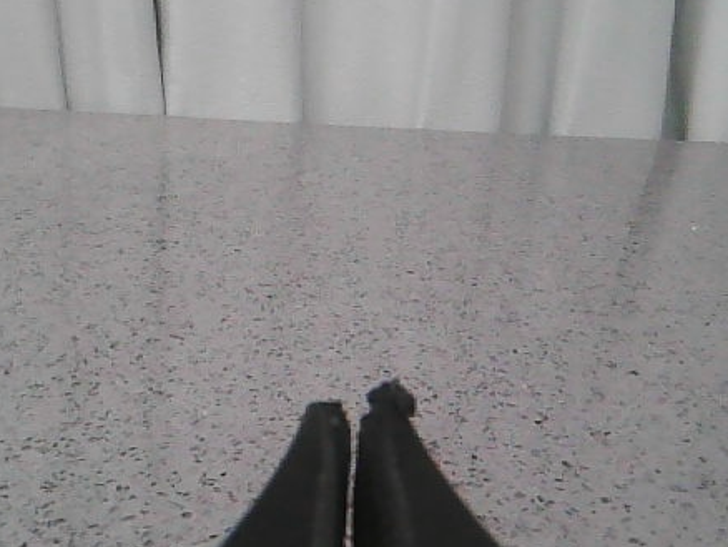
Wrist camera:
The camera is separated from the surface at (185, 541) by 23.2 centimetres.
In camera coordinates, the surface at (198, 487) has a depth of 25.2 centimetres.
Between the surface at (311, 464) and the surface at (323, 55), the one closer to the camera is the surface at (311, 464).
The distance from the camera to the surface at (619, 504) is 25.8 centimetres.
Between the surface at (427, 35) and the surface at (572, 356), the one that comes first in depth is the surface at (572, 356).
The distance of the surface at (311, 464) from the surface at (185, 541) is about 15.4 centimetres.
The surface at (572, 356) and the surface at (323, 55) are 38.7 centimetres apart.
